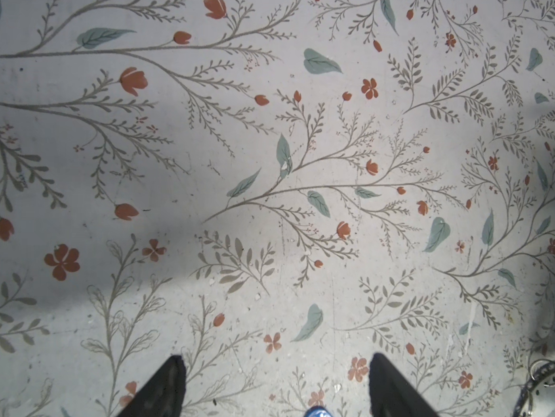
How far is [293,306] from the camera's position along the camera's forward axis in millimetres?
180

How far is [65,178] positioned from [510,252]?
13.96 inches

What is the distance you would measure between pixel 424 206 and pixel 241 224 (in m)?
0.155

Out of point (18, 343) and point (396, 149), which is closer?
point (18, 343)

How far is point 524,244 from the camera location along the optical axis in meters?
0.257

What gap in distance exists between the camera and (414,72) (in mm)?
235

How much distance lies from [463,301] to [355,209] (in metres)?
0.126

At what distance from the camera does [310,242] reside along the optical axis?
7.44 inches

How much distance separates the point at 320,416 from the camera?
0.176 m

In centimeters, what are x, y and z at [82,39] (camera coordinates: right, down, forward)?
(-11.4, -9.2, 15.8)

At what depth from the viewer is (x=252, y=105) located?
0.611 feet

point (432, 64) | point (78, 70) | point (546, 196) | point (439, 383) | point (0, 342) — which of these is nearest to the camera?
point (0, 342)

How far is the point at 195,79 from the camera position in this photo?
0.577 ft

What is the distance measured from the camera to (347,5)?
0.722ft

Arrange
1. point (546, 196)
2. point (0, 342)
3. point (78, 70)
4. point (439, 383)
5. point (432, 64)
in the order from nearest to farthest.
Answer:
point (0, 342), point (78, 70), point (439, 383), point (432, 64), point (546, 196)

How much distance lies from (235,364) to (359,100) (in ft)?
0.656

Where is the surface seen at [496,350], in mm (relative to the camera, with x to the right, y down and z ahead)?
(192, 117, 232)

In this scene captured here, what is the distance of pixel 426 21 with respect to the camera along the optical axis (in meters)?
0.246

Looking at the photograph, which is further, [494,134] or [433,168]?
[494,134]

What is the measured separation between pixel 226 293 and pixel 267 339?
3.9 centimetres

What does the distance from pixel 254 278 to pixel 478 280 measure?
201 millimetres

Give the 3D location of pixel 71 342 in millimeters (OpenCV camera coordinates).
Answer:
(-111, 67, 140)
